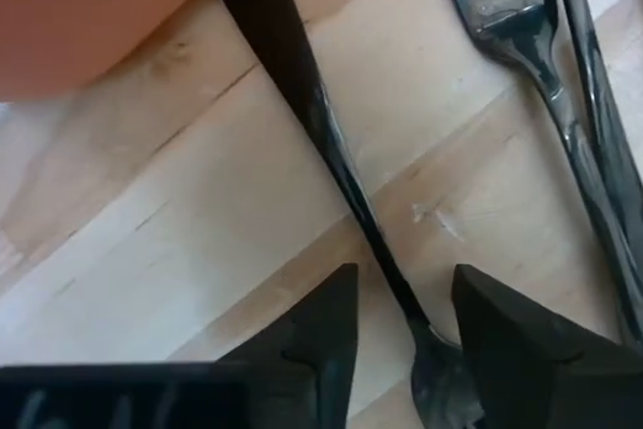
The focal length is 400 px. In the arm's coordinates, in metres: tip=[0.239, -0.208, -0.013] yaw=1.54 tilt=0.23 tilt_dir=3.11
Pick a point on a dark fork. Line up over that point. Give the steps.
Dark fork: at (437, 403)
Spot straight below the gripper: (408, 280)
Error right in the picture ≈ 0.009 m
Error up in the picture ≈ -0.034 m
Picture right, in the arm's axes = (cos(yaw), sin(yaw)) = (cos(1.54), sin(1.54)) = (0.031, 1.000)
Picture up, in the arm's axes = (-sin(yaw), cos(yaw)) = (-1.000, 0.031)
Move = error right × picture right + error up × picture up = 0.009 × (0.031, 1.000) + (-0.034) × (-1.000, 0.031) = (0.034, 0.008) m
New position = tip + move = (0.239, -0.208) + (0.034, 0.008) = (0.273, -0.200) m
Length of the move = √(0.034² + 0.008²) = 0.035 m
Lined up already (within 0.02 m)? 0.035 ≥ 0.02, so no
